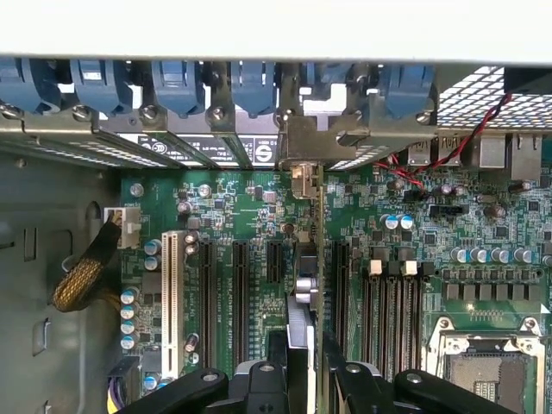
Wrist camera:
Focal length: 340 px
[INFO] how much farther the spot at pixel (203, 266) is than the spot at pixel (251, 34): 15 cm
[INFO] the spot at pixel (294, 204) or the spot at pixel (228, 138) in front: The spot at pixel (228, 138)
[INFO] d(the spot at pixel (294, 204), the spot at pixel (251, 34)): 16 cm
[INFO] further back: the spot at pixel (164, 120) or the spot at pixel (373, 343): The spot at pixel (373, 343)
[INFO] camera depth of the spot at pixel (353, 84): 10 cm
[INFO] direct distance the spot at pixel (373, 343)–the spot at pixel (164, 120): 18 cm
